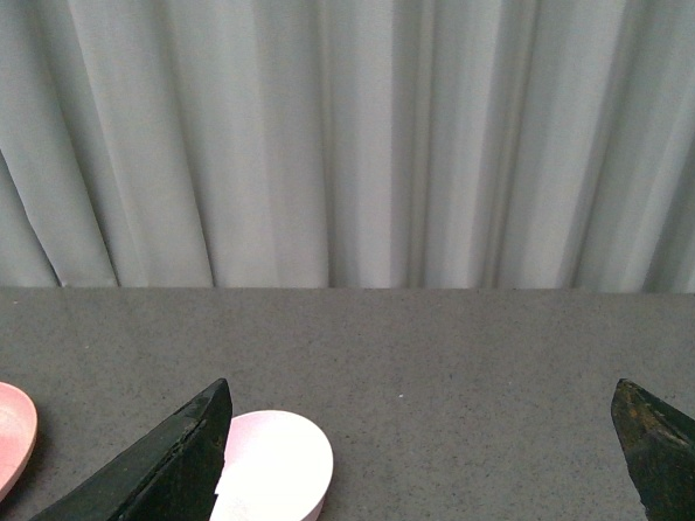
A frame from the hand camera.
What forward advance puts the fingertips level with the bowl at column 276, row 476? Along the gripper's pointing direction, the bowl at column 276, row 476 lies ahead of the fingertips by 200 millimetres.
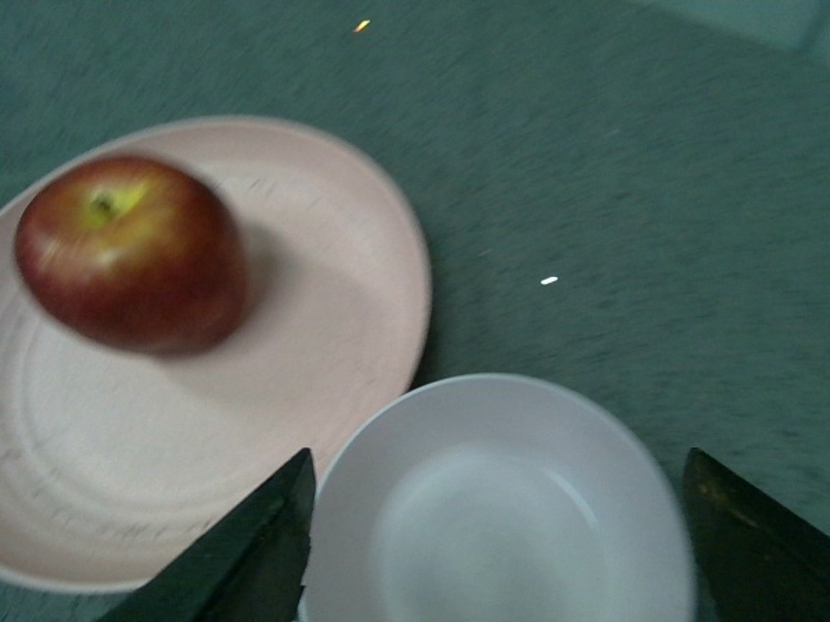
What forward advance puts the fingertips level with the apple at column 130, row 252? Along the gripper's pointing direction, the apple at column 130, row 252 lies ahead of the fingertips by 119 millimetres.
